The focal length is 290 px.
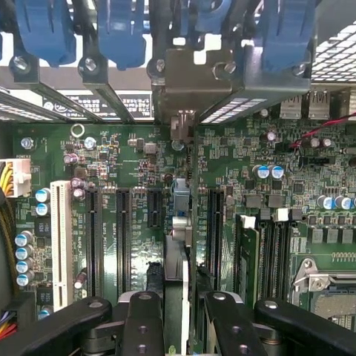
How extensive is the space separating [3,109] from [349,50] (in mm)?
150

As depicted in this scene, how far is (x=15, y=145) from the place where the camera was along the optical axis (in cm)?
18.8

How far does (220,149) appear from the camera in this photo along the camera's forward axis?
0.651 feet

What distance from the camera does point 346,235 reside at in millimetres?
207

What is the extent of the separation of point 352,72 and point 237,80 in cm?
8.9

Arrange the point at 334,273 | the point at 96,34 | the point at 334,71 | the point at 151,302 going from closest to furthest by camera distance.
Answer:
the point at 96,34, the point at 151,302, the point at 334,71, the point at 334,273

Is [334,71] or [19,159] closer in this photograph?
[334,71]

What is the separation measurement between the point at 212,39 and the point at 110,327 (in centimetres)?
9.2

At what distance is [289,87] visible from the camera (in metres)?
0.090

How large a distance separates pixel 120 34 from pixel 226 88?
35 mm

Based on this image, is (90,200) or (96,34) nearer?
(96,34)

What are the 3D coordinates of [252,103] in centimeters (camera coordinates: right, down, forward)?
(2.8, -2.8, 11.2)

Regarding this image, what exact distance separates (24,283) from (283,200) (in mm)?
183

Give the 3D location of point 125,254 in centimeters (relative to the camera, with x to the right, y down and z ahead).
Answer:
(-3.7, 5.3, 19.9)

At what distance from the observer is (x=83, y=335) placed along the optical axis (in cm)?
8.7

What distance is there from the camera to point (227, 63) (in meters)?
0.087

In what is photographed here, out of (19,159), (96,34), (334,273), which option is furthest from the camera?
(334,273)

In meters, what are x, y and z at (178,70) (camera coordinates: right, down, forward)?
(0.000, -0.032, 0.086)

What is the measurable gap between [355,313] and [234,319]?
0.573 feet

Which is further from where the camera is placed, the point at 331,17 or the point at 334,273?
the point at 334,273

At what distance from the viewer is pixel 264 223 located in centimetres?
19.6

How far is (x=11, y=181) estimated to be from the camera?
0.167 meters

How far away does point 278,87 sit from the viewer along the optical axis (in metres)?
0.090
